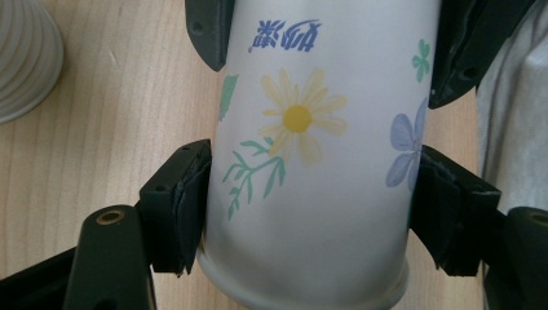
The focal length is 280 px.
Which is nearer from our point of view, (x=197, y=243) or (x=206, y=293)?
(x=197, y=243)

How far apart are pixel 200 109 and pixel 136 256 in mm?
106

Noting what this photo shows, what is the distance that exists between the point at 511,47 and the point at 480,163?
3.26 inches

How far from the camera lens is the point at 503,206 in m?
0.148

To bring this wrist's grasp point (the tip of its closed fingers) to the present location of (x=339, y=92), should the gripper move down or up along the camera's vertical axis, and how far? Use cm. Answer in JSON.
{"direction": "up", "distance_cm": 2.0}

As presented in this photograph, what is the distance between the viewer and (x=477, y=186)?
60mm

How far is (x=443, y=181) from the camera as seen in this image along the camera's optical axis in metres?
0.067

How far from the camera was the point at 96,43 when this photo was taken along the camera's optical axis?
143 mm

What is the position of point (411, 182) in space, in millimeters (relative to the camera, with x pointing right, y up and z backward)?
(31, -6, -64)

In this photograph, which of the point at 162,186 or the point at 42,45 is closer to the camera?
the point at 162,186

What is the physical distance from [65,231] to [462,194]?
156 mm

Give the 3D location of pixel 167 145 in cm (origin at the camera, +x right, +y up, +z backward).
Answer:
(-5.3, 0.5, -14.0)

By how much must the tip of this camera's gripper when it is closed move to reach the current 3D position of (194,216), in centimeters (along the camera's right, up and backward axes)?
(-3.0, -0.8, 4.3)

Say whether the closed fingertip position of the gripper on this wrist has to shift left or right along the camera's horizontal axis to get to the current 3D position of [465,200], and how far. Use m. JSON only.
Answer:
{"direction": "right", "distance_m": 0.031}

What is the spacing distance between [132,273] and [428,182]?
7.0 centimetres

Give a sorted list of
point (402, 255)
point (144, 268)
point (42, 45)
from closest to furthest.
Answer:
1. point (144, 268)
2. point (402, 255)
3. point (42, 45)

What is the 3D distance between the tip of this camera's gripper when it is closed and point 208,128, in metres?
0.057

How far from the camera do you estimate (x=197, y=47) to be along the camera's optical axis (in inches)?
2.82

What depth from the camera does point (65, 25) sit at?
14.2 cm

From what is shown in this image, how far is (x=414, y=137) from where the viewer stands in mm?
61

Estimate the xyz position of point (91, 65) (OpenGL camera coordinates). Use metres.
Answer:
(-0.093, 0.046, -0.141)

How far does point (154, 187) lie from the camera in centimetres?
6.1

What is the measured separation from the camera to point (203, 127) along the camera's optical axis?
0.144 meters

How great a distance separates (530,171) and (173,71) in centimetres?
19.1

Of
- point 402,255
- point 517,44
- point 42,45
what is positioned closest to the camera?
point 402,255

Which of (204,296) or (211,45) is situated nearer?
(211,45)

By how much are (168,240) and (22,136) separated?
0.123 metres
